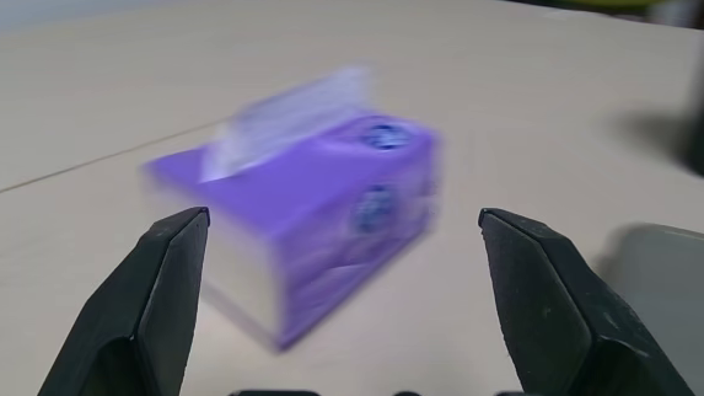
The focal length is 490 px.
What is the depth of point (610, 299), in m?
0.084
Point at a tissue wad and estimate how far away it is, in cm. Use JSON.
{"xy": [308, 221], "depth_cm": 19.3}
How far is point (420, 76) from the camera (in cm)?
49.8
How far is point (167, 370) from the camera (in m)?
0.087
